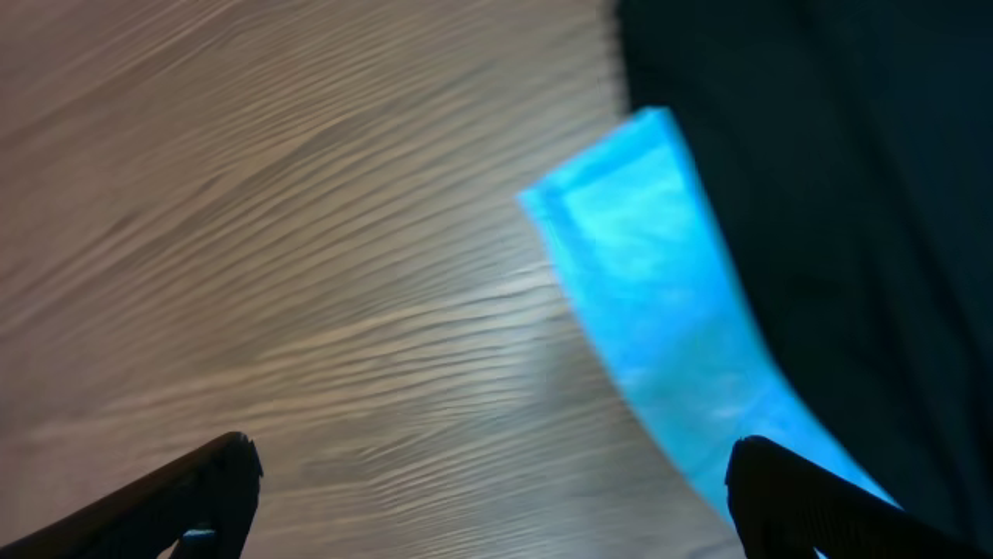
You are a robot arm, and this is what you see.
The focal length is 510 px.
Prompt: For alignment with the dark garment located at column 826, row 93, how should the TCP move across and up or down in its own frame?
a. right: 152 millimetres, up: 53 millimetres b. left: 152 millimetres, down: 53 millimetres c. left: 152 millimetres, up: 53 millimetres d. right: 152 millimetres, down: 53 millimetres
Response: a.

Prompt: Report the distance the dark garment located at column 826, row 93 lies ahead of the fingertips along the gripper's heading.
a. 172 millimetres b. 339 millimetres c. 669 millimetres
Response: a.

